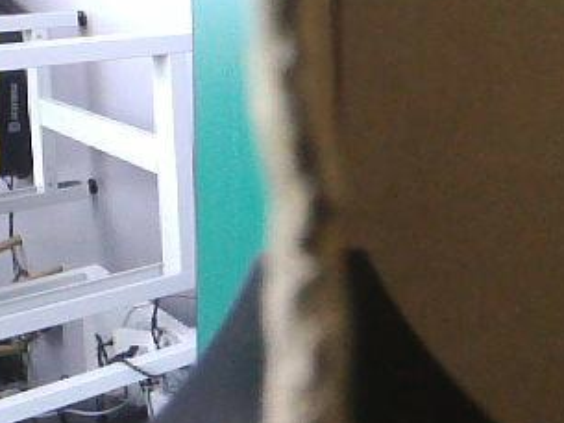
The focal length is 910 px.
[request] Of the spot at pixel (250,241) and the spot at pixel (54,418), which has the smaller depth?
[reply] the spot at pixel (250,241)
[request] Tell me the distance from the camera to the spot at pixel (232,139).
[reply] 0.51 m
[request] Where along the depth axis is the spot at pixel (34,189), counting from the camera?
[reply] 2.97 m
